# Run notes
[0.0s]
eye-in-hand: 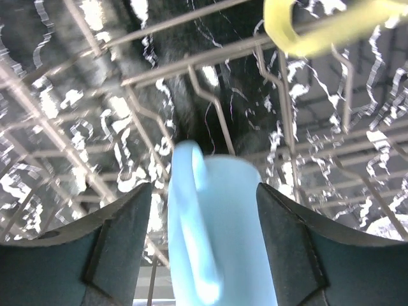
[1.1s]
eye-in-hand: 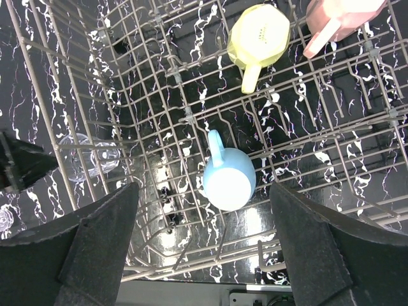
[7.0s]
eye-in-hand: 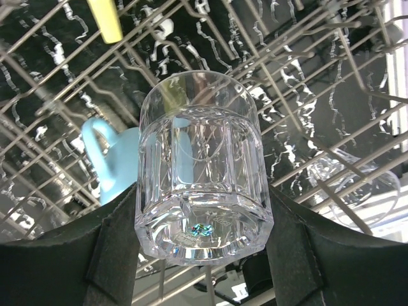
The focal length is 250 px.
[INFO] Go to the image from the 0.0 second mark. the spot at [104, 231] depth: 8.2 cm.
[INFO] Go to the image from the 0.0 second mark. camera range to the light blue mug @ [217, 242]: 14.7 cm.
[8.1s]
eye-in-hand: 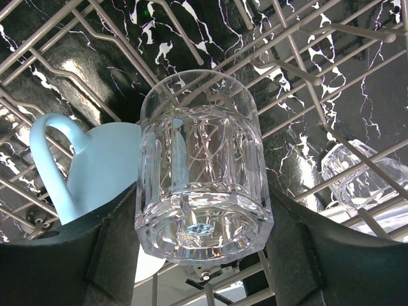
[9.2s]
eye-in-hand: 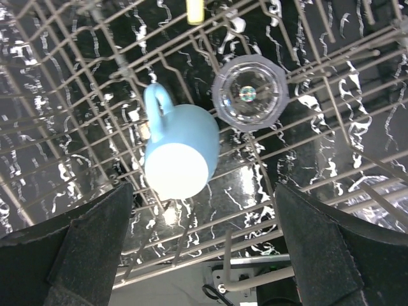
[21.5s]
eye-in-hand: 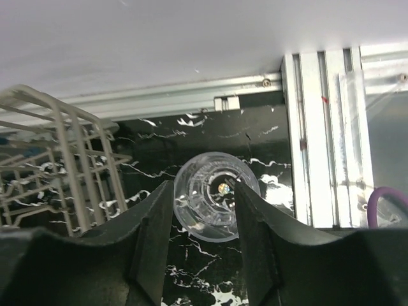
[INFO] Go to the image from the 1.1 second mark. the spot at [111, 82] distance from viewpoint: 50.5 cm.
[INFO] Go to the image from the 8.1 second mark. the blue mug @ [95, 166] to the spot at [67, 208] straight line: 3.6 cm.
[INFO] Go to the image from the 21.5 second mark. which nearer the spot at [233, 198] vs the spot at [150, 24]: The spot at [150, 24].
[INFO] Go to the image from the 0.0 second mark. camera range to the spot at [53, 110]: 21.9 cm.
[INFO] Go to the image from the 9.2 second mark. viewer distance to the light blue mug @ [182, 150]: 22.0 cm.
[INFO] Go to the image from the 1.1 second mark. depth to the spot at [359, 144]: 42.4 cm.
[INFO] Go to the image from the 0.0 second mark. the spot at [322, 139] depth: 23.8 cm.
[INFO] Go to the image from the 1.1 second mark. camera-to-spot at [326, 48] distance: 42.8 cm.
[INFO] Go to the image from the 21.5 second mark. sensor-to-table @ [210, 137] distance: 32.8 cm.
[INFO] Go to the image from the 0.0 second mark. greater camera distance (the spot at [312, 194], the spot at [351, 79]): The spot at [312, 194].
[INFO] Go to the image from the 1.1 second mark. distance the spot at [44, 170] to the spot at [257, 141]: 35.5 cm.
